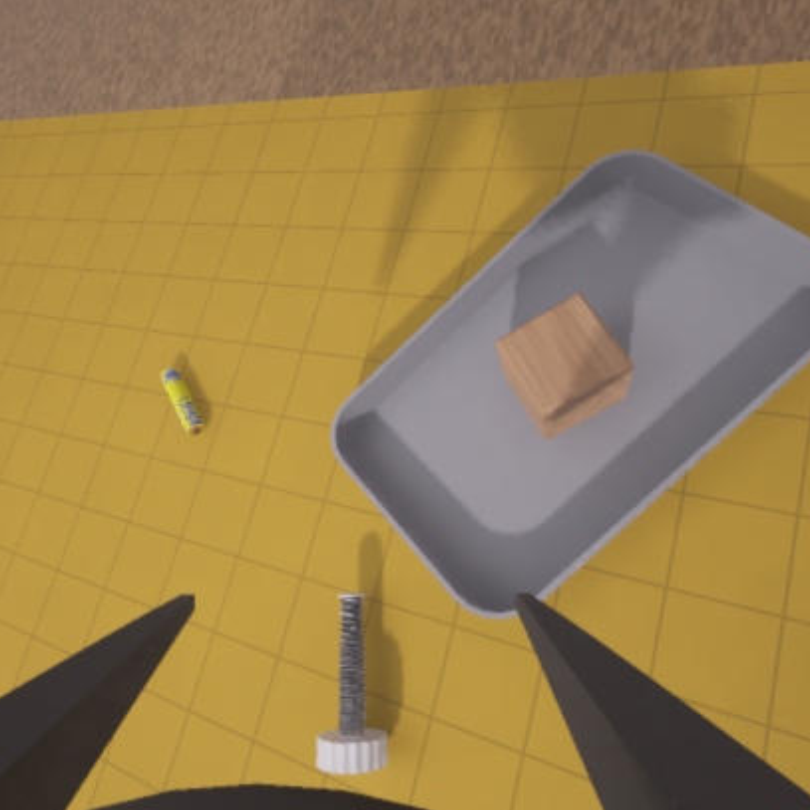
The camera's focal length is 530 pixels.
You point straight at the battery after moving 106 millimeters left and 46 millimeters up.
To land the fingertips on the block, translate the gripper 77 millimeters right, 67 millimeters up and 60 millimeters forward.
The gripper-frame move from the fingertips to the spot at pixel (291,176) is 50 millimeters left, 182 millimeters up and 208 millimeters forward.
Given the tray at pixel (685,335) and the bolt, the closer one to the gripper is the bolt.
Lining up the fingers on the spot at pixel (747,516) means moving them 149 millimeters right and 10 millimeters up.
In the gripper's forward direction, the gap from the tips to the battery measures 151 millimeters.
